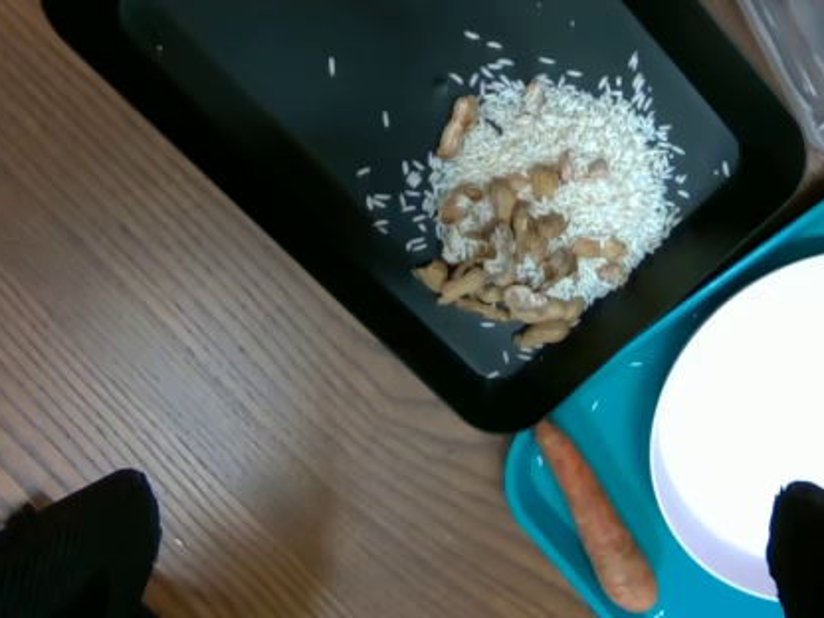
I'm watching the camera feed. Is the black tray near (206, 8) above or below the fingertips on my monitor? The black tray near (206, 8) appears above the fingertips in the 2D image.
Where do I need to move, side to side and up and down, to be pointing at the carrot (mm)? I'd say 79 millimetres right and 197 millimetres down.
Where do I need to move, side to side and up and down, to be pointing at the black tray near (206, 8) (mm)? I'd say 111 millimetres left and 55 millimetres up.
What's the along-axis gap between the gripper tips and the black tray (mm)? Approximately 228 millimetres.
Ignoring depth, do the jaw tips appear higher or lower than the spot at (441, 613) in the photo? In the photo, the jaw tips appear higher than the spot at (441, 613).
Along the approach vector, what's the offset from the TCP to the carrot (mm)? 149 millimetres.
